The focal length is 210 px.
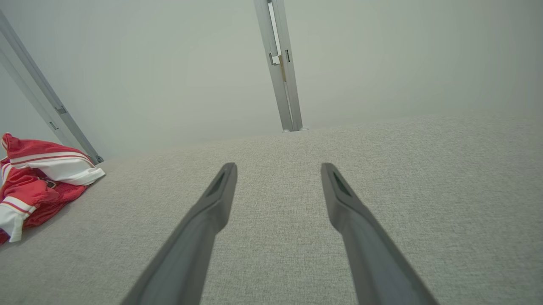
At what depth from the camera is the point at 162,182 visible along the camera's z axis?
370mm

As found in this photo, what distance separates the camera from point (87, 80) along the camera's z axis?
2.628 feet

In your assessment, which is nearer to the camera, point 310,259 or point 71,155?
point 310,259

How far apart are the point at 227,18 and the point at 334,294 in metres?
0.699

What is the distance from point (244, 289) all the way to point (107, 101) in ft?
3.194

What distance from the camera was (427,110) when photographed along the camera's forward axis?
0.641 meters

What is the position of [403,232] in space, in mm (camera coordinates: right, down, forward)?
(127, 77, 198)

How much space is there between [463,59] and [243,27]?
625 millimetres

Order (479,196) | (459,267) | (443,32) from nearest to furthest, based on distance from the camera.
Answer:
(459,267) < (479,196) < (443,32)

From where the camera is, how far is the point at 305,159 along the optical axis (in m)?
0.333

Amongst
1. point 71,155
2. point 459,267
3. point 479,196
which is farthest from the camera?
point 71,155

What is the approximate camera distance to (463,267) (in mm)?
162

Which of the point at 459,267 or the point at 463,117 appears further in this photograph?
the point at 463,117

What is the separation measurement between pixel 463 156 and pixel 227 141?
41.6cm

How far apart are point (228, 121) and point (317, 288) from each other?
68.7 centimetres

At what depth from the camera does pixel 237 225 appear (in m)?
0.247

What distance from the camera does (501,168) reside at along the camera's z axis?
0.238 m

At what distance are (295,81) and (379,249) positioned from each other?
663 mm

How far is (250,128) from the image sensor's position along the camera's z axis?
2.589 ft

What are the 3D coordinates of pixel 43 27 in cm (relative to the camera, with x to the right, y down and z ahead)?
(-84.0, -45.9, 71.2)

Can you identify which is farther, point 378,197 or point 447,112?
point 447,112

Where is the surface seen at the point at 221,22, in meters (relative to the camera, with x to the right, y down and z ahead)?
(-0.149, -0.387, 0.618)

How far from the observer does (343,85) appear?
65.1 cm
